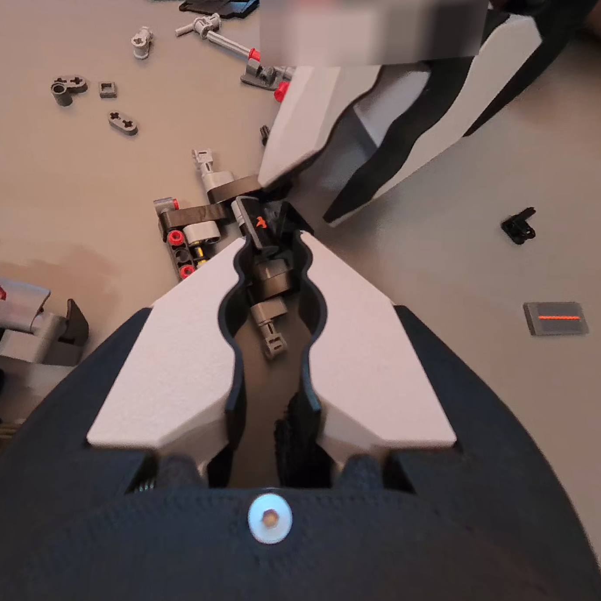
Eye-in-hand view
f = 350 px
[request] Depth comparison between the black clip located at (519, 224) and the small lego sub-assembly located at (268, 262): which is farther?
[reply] black clip
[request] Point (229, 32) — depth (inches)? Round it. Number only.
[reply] 8
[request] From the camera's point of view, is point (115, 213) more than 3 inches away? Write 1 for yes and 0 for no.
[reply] 1
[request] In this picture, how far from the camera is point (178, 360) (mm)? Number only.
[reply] 78
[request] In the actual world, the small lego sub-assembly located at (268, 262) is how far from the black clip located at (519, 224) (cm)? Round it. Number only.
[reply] 14
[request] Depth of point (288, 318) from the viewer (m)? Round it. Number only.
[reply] 0.16
